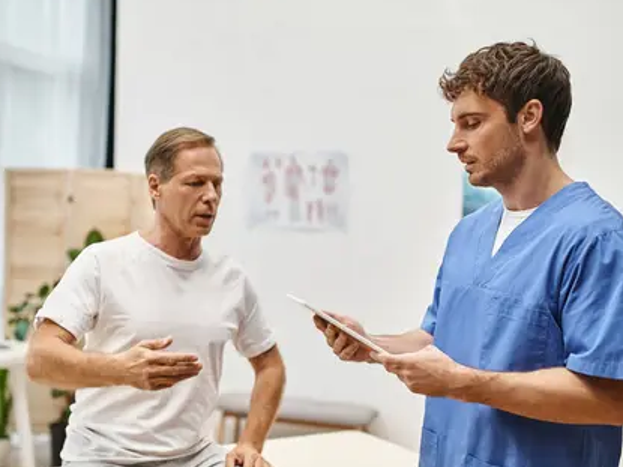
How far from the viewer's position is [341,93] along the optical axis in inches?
171

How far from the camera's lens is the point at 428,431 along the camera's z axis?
1683mm

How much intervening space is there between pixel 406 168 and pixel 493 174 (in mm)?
2648

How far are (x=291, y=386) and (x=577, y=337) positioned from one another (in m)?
3.19

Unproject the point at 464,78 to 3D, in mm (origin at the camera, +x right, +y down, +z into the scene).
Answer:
(283, -287, 1569)

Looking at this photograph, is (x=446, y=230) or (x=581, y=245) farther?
(x=446, y=230)

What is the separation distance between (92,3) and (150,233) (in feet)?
10.6

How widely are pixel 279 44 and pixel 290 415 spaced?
1.96 metres

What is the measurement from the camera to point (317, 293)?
14.5 feet

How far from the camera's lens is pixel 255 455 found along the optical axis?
2065mm

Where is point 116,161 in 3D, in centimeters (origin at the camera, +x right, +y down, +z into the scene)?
(-116, -43, 489)

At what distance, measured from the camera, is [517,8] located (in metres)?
3.91

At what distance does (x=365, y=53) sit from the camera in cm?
428

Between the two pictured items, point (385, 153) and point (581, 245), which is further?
point (385, 153)

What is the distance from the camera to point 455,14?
13.3 ft

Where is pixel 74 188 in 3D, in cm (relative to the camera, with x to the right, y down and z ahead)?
(-120, -23, 412)

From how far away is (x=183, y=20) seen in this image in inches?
184

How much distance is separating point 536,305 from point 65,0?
3.97m

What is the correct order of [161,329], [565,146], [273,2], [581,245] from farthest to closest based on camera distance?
[273,2] → [565,146] → [161,329] → [581,245]

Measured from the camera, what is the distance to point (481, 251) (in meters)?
1.64

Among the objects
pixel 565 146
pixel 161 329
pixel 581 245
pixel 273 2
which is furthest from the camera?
pixel 273 2

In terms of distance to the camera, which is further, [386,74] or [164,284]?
[386,74]

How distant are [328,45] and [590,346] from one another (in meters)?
3.23
